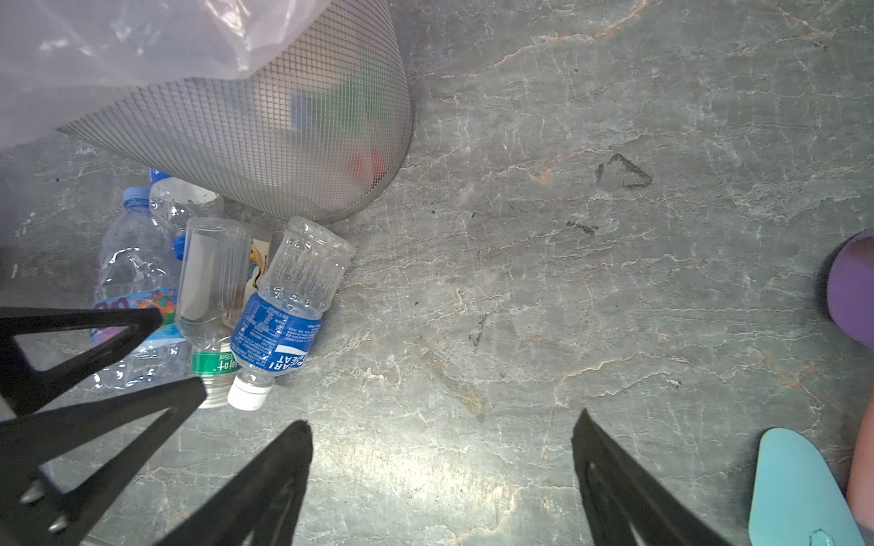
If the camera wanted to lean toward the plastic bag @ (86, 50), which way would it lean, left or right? left
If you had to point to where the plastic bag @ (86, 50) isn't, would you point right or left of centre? right
